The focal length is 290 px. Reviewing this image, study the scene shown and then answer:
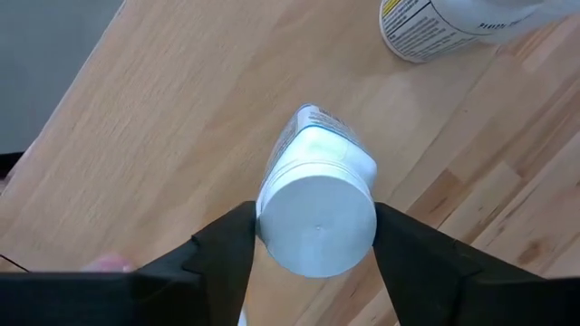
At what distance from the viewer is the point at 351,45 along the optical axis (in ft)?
0.56

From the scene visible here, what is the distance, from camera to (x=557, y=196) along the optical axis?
1.117 ft

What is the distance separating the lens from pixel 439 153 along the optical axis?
33.0cm

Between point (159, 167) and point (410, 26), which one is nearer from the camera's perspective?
point (410, 26)

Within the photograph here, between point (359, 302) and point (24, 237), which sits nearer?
point (24, 237)

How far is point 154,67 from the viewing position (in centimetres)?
16.5

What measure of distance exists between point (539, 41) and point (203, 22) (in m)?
0.36

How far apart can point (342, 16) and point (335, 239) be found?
132 millimetres

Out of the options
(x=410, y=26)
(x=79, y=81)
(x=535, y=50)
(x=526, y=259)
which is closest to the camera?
(x=410, y=26)

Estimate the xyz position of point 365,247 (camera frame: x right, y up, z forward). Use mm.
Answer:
(24, -26, 94)

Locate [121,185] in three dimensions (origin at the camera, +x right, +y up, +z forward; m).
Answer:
(-0.101, -0.012, 0.173)

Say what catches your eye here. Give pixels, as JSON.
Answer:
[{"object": "yellow label", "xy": [391, 5]}]

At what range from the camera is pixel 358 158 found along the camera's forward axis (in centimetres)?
11.8

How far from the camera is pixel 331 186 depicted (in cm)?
8.9

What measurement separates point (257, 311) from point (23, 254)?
0.485ft

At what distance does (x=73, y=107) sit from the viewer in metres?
0.16

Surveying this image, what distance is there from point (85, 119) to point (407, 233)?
178 mm

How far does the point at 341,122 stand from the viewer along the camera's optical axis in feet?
0.54
